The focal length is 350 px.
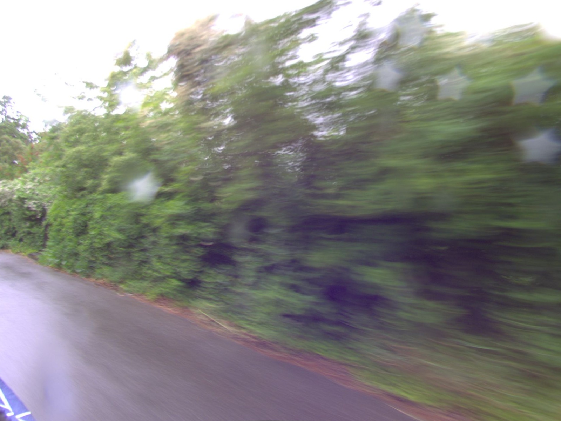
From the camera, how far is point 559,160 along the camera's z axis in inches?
94.6

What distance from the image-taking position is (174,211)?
5.85 metres

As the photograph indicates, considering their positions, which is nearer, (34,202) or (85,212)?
(85,212)

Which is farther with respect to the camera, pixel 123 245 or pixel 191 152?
pixel 123 245

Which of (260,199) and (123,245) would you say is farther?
(123,245)

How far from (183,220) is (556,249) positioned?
4704mm

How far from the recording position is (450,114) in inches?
105

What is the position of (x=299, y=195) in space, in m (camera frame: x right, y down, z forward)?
(0.19, -0.15, 3.65)

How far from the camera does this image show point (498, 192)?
236 centimetres

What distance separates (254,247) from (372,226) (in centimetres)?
230

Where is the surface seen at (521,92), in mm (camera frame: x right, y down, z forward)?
(1592, -757, 2349)

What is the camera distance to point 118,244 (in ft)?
22.7

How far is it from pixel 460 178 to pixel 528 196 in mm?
541

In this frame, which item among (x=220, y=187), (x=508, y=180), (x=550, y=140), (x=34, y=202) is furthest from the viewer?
(x=34, y=202)

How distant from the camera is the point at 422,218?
2.88 meters

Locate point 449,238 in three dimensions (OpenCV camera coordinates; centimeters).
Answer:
(147, 24, 309)

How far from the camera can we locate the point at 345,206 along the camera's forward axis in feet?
11.2

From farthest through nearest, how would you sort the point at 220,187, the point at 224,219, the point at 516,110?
the point at 220,187, the point at 224,219, the point at 516,110

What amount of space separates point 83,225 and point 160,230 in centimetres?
356

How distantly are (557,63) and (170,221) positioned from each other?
17.1 ft

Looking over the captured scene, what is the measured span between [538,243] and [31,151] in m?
20.9

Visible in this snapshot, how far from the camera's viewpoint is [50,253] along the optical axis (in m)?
10.4

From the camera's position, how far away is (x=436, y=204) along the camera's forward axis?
7.91ft
